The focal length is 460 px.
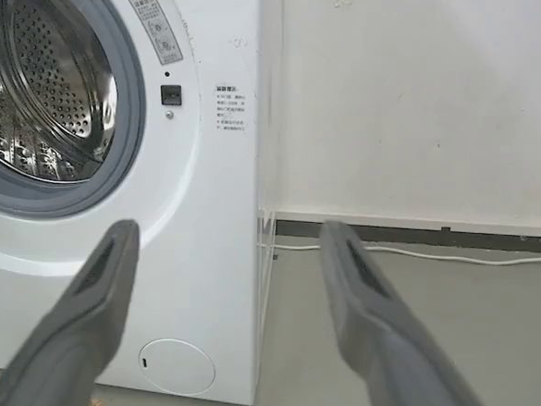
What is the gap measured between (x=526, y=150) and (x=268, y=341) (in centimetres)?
67.0

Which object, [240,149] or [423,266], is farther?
[423,266]

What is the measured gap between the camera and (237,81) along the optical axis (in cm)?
45.2

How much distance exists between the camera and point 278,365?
2.557 ft

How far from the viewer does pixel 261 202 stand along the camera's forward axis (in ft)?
1.761

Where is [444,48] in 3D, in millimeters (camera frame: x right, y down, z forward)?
(336, -302, 927)

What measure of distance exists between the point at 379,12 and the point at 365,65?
0.101 meters

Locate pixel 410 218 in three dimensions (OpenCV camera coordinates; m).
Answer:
(0.320, 0.036, 1.096)

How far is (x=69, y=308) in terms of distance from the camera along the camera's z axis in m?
0.080

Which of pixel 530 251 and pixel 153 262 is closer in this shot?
pixel 153 262

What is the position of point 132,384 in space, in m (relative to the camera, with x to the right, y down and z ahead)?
(-0.210, 0.277, 0.671)

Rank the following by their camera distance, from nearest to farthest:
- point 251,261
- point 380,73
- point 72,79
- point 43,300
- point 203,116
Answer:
point 203,116, point 251,261, point 43,300, point 72,79, point 380,73

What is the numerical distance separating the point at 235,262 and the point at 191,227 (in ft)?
0.224

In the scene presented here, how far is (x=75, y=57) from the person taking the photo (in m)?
0.826

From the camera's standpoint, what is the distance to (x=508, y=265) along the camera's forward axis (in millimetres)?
1060

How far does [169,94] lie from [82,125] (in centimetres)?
49.8

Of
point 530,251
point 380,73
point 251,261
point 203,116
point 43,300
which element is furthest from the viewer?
point 530,251

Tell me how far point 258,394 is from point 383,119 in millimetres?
613

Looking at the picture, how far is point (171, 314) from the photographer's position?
597 mm

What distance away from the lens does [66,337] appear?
0.075 metres

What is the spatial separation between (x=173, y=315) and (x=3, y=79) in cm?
49.3

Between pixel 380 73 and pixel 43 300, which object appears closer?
pixel 43 300

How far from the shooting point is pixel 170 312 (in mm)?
595
